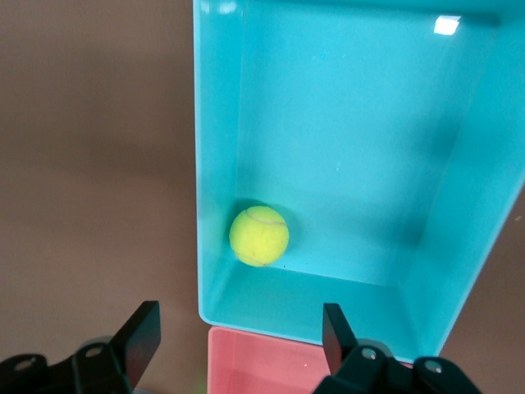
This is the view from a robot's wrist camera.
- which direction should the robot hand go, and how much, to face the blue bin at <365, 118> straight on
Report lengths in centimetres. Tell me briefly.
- Move the gripper 11 cm to the right and 12 cm up.
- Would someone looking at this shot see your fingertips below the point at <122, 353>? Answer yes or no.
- No.
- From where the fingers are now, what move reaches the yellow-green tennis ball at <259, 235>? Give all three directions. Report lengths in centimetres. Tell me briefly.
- Head 1 cm to the right, 0 cm up and 16 cm forward.
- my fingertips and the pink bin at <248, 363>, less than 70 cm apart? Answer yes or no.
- Yes
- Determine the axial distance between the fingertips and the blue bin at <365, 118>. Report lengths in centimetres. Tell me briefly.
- That'd be 16 cm.
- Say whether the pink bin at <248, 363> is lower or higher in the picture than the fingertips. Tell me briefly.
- In the picture, the pink bin at <248, 363> appears lower than the fingertips.
